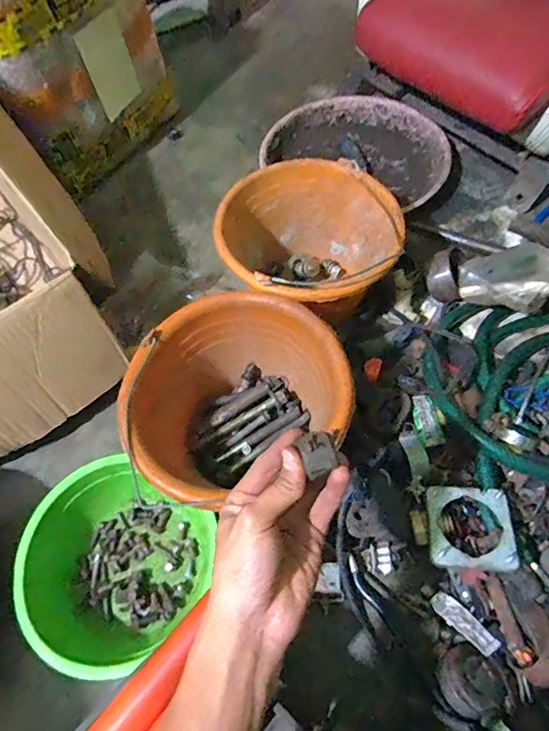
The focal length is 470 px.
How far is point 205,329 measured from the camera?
2.018ft

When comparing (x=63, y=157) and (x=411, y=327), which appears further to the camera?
(x=63, y=157)

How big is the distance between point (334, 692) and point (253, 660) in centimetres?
30.3

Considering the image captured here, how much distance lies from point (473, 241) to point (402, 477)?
0.430m

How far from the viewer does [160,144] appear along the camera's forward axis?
0.978 m

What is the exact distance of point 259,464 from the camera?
338 mm

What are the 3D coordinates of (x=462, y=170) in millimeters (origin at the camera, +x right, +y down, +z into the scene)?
(356, -370, 892)

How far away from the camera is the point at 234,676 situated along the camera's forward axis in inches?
10.56

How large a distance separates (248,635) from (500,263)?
58.8 cm

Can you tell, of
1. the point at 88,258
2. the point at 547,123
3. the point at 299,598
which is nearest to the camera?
the point at 299,598

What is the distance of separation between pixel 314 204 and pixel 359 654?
1.981 ft

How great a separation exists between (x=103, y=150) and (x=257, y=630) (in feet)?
2.856

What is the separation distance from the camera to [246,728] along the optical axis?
26.6cm

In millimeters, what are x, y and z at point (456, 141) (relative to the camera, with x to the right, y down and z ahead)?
(344, -423, 888)

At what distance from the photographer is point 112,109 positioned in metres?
0.856

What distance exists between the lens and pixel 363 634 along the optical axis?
1.734 ft

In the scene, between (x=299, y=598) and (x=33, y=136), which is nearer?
(x=299, y=598)

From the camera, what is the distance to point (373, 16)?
33.11 inches

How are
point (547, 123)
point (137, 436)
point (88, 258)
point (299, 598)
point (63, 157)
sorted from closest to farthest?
point (299, 598), point (137, 436), point (88, 258), point (547, 123), point (63, 157)

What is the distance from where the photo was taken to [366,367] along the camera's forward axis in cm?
67.5

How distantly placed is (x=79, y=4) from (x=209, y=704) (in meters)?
0.925

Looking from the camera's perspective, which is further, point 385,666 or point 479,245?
point 479,245

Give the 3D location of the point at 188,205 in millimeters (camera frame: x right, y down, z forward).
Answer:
(-162, -302, 888)
